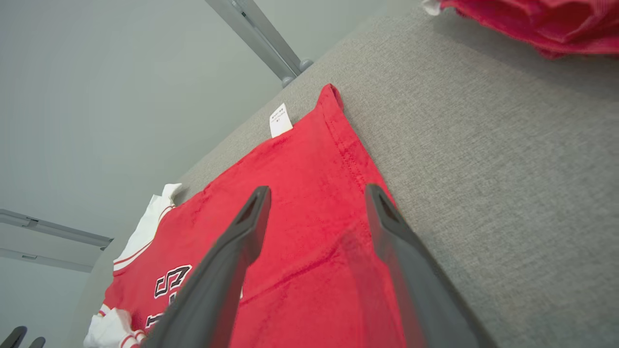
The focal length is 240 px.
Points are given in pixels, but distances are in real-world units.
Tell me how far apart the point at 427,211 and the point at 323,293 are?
3.23 inches

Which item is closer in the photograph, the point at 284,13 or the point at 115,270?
the point at 115,270

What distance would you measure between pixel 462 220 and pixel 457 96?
89mm

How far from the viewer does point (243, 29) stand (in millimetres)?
498

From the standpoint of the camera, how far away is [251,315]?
0.173m

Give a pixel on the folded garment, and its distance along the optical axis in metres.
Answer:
(532, 19), 0.116 metres

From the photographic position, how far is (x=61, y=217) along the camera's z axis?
2.489ft

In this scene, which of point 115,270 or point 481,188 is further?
point 115,270

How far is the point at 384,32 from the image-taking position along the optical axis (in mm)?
255

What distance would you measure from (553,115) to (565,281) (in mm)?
88

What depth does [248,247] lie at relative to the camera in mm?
83

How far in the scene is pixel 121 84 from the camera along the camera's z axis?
1.609 feet

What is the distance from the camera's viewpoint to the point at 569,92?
0.414 feet

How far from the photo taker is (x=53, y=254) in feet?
2.523

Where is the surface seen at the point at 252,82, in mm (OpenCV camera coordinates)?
(-133, -215, 563)

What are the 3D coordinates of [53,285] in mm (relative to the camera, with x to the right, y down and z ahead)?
(-812, 357, 709)

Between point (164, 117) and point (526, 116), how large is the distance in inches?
25.97

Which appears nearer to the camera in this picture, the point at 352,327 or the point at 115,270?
the point at 352,327
